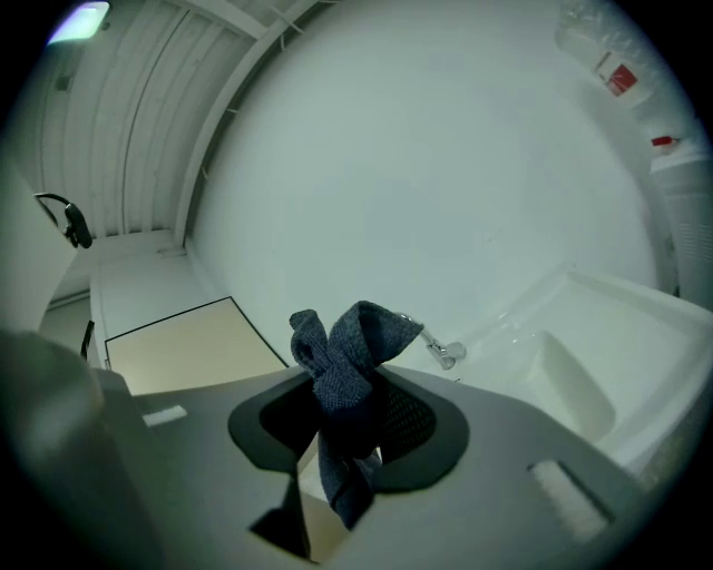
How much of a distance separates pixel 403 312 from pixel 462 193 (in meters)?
0.436

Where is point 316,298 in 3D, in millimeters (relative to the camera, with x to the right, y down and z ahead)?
(-177, 75, 744)

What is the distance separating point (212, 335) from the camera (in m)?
0.823

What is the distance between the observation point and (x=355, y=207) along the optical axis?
582 millimetres

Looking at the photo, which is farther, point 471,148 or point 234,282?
point 234,282

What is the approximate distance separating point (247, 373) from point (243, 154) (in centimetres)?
134.0

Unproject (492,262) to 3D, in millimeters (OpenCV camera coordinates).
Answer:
(414, -61, 428)

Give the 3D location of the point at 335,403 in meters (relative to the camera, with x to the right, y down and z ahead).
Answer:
(-0.011, 0.064, 0.077)

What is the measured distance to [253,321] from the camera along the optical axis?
103.4 cm

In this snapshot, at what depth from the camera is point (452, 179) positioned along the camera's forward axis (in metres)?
0.420

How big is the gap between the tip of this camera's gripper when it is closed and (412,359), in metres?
0.610

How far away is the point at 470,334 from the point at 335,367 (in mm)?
594

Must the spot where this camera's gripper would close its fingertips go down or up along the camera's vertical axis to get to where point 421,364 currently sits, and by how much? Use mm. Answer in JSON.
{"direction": "down", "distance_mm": 273}

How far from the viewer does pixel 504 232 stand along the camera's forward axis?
0.390m

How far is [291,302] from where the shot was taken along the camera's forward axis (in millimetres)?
823

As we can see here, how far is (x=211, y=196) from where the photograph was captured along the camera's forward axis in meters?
1.050

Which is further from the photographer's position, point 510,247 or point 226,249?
point 226,249

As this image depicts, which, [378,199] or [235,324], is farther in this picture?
[235,324]

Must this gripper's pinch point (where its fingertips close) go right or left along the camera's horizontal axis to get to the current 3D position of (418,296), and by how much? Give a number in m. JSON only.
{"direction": "right", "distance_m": 0.220}

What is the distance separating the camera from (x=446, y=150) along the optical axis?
40.2 cm

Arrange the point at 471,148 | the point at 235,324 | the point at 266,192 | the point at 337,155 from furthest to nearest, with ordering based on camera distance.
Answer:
the point at 235,324 → the point at 266,192 → the point at 337,155 → the point at 471,148

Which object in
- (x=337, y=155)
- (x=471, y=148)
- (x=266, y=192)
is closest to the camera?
(x=471, y=148)

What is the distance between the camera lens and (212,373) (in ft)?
2.236

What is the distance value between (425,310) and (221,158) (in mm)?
1708

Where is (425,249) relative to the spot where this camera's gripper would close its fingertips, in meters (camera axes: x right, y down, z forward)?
(0.228, -0.157, 0.408)

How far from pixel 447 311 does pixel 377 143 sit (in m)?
0.633

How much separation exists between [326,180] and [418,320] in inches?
25.09
